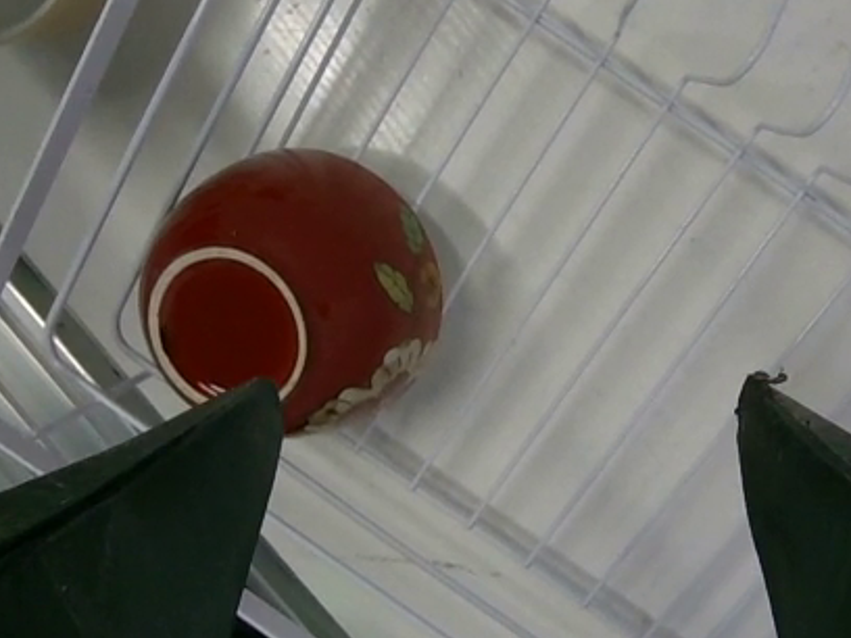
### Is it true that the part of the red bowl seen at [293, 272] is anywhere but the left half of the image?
no

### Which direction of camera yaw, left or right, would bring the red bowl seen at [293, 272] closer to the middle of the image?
left

